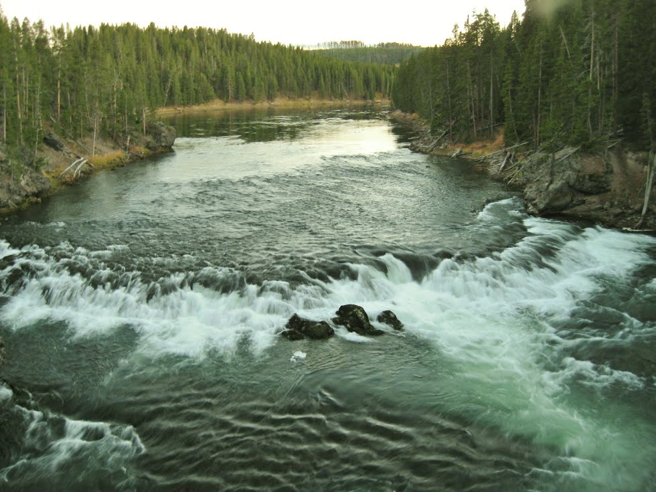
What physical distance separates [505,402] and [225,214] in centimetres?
2474

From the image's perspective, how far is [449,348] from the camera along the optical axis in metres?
18.2

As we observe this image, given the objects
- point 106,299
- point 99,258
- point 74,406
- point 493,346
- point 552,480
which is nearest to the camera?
point 552,480

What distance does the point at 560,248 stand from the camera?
2797 cm

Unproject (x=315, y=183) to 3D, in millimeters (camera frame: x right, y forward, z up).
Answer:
(-1163, 45623, 5909)

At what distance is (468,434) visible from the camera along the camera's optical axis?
13.5 metres

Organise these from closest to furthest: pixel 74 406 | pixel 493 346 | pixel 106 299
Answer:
pixel 74 406, pixel 493 346, pixel 106 299

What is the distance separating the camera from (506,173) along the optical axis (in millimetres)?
48837

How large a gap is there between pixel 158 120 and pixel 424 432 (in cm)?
7635

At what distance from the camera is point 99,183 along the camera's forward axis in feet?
157

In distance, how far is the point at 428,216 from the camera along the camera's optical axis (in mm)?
34072

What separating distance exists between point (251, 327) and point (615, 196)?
94.3 feet

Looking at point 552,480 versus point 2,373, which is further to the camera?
point 2,373

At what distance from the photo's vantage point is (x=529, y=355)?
57.3 ft

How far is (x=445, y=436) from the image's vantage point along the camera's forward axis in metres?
13.5

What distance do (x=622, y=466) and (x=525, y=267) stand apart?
13641mm

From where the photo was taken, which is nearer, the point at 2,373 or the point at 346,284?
the point at 2,373

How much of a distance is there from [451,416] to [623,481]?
439 centimetres

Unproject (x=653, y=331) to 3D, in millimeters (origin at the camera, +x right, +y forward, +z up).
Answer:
(12808, 19127, -3370)

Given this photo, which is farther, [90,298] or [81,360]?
[90,298]

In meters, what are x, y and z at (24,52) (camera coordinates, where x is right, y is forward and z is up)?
(-32.47, 51.92, 20.69)

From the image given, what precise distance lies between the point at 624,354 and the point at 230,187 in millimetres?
34041

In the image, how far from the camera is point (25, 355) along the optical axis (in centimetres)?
1789
